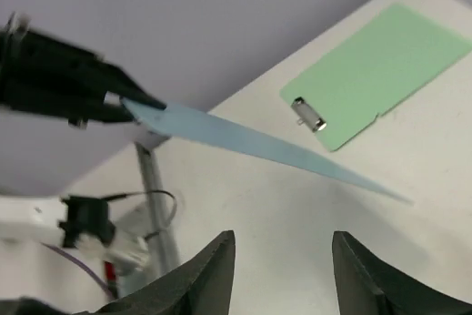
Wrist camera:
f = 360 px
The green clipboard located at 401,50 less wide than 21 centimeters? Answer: No
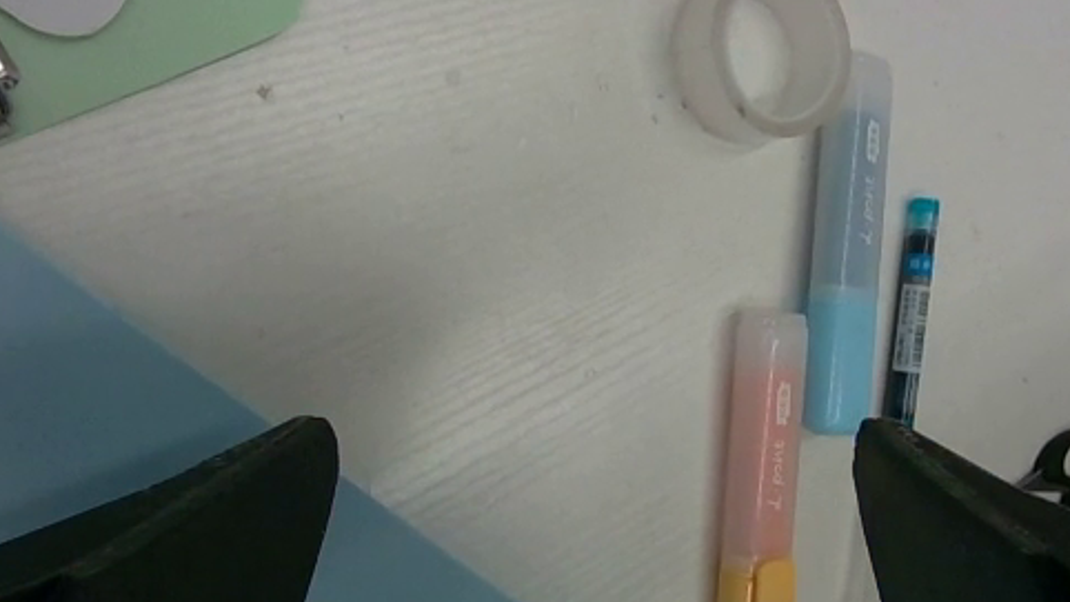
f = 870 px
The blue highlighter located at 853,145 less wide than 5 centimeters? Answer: Yes
